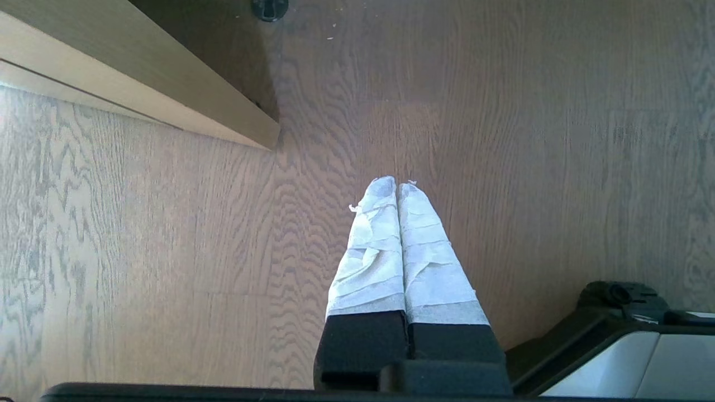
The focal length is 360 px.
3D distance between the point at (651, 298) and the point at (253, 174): 0.604 meters
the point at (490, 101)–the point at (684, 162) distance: 0.326 meters
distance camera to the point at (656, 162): 0.583 meters
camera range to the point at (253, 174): 0.595 meters
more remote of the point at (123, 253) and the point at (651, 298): The point at (123, 253)
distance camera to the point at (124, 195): 0.597 meters
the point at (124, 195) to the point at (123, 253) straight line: 0.097 meters
